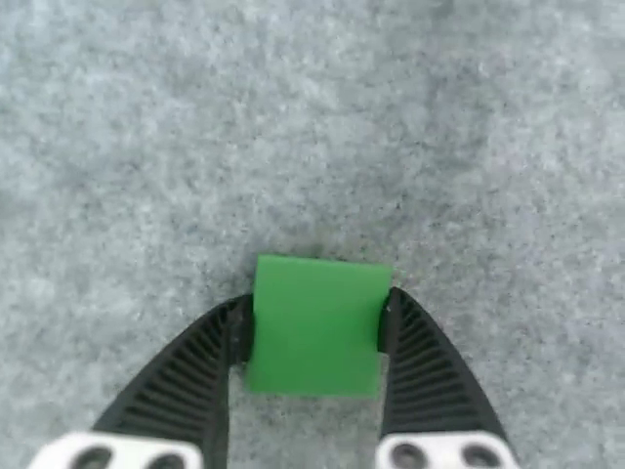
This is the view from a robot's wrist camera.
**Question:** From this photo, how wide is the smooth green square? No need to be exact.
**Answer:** 0.03 meters

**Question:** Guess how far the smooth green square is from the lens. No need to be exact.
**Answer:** 0.11 meters

